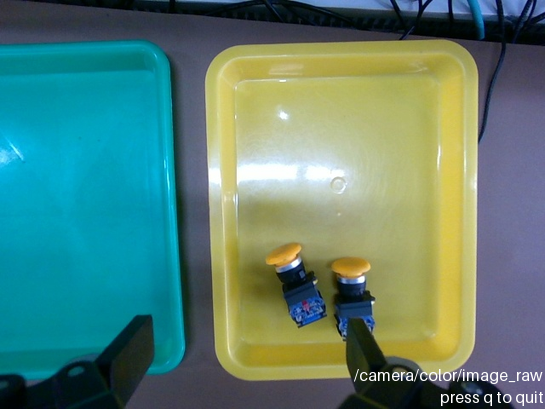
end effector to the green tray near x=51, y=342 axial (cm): 18.2
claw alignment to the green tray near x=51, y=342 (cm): left 23.0 / down 11.0
